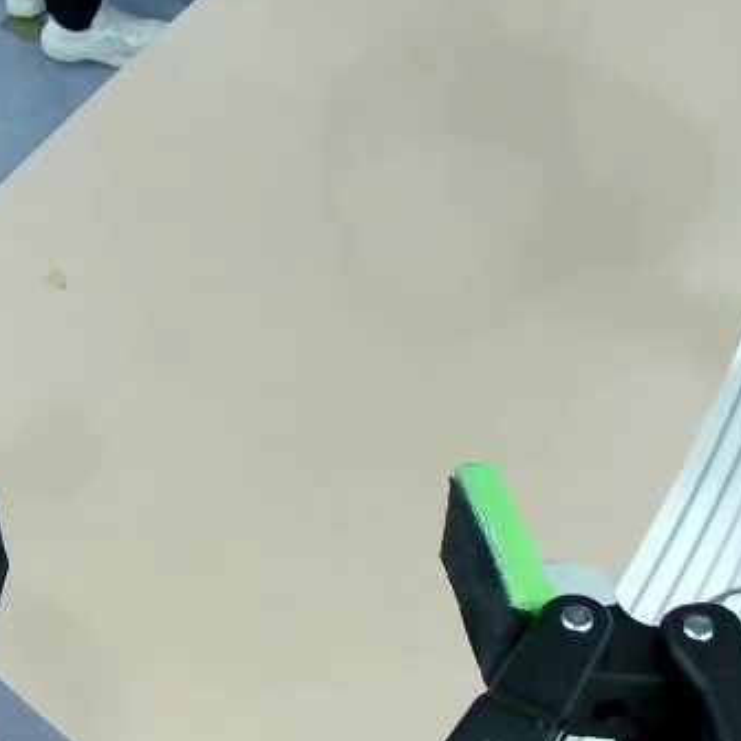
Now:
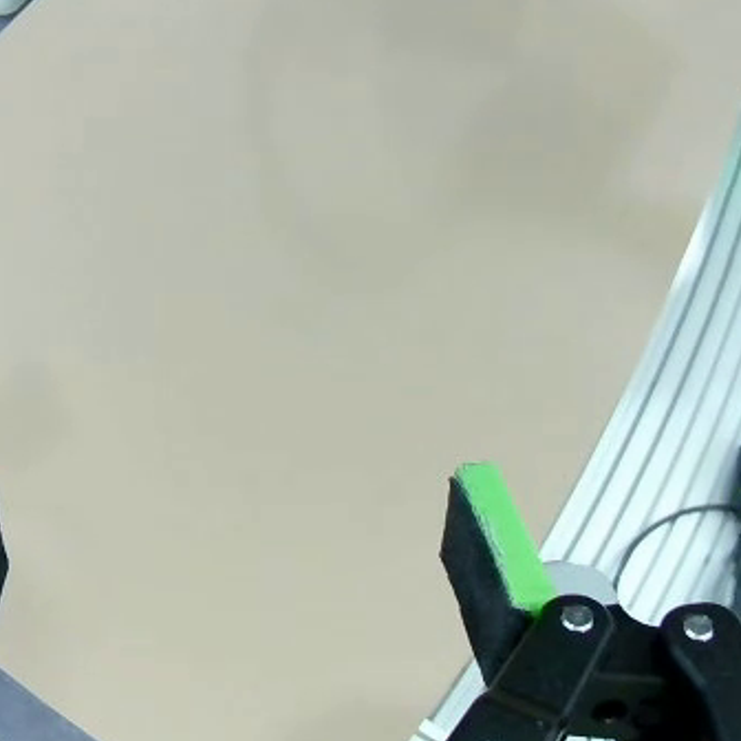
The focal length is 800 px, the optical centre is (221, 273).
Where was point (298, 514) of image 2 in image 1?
[358, 590]
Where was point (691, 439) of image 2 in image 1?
out of view
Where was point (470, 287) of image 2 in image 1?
[533, 371]
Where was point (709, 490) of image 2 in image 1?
out of view
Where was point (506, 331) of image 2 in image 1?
[566, 415]
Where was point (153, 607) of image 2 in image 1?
[210, 675]
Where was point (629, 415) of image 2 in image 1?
[683, 497]
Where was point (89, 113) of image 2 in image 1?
[165, 190]
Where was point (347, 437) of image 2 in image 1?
[408, 516]
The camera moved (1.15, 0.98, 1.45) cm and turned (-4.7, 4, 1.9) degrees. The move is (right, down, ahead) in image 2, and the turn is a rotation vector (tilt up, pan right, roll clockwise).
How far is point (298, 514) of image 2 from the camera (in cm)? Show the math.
Same point in image 1: (358, 590)
Lens distortion: too large to triangulate
Estimated depth ≈ 54.5 cm
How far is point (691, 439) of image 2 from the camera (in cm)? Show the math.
Same point in image 1: out of view, so can't triangulate
Estimated depth ≈ 70.3 cm
